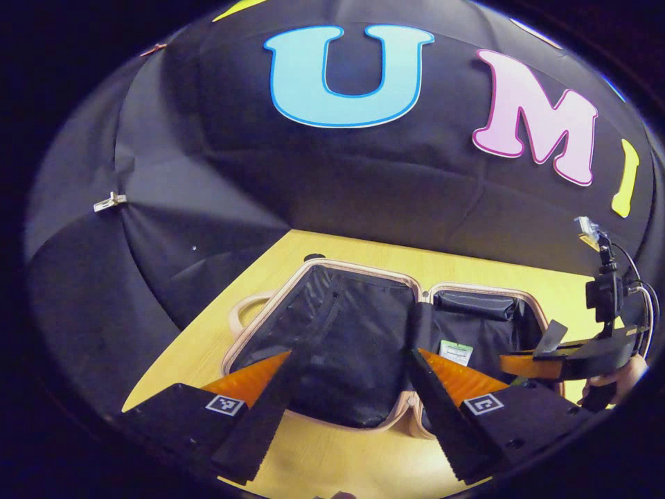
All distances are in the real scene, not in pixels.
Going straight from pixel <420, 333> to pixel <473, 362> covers 124 mm.
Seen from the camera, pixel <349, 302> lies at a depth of 364 mm.
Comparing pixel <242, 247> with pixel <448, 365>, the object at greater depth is pixel <242, 247>.
